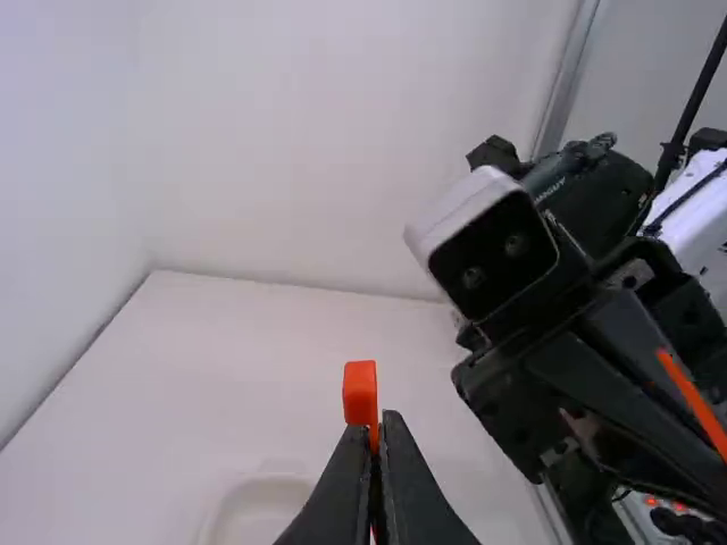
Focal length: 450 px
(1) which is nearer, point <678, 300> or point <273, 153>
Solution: It looks like point <678, 300> is nearer.
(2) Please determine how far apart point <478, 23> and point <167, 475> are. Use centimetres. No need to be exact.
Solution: approx 89 cm
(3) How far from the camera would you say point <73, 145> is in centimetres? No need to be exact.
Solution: Maybe 64 cm.
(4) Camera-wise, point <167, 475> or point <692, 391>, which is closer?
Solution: Point <692, 391>.
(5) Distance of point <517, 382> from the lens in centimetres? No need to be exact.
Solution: Depth: 17 cm.
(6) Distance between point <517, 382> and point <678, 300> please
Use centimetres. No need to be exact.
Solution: 7 cm or so.
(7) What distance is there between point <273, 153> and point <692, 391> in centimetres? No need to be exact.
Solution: Roughly 88 cm.
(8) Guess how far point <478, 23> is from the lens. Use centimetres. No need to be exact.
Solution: Somewhere near 82 cm.
